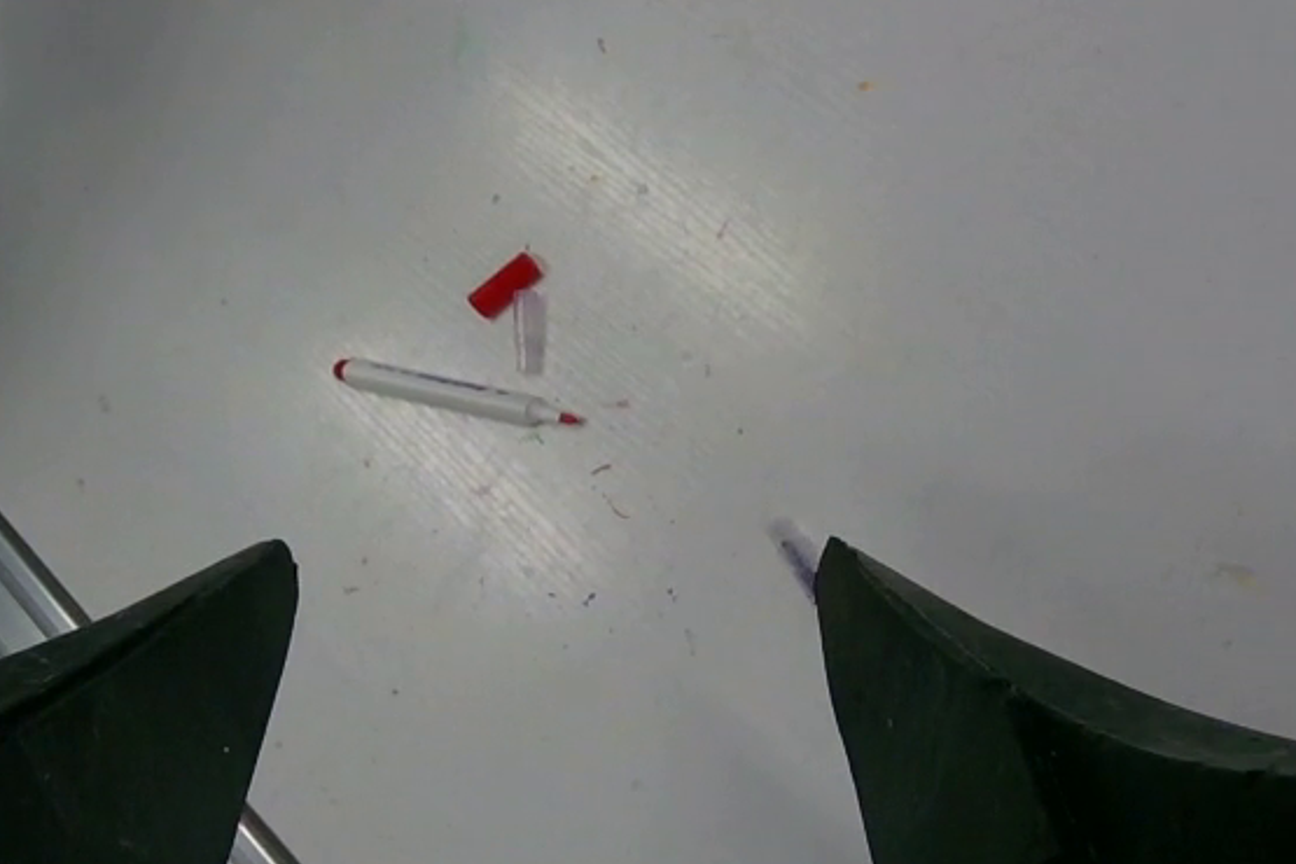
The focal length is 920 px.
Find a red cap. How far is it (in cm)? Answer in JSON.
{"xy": [505, 286], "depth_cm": 37.8}
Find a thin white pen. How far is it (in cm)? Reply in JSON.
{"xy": [454, 391], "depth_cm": 38.2}
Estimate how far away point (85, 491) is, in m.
0.450
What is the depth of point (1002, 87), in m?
0.328
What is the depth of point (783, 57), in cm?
35.3
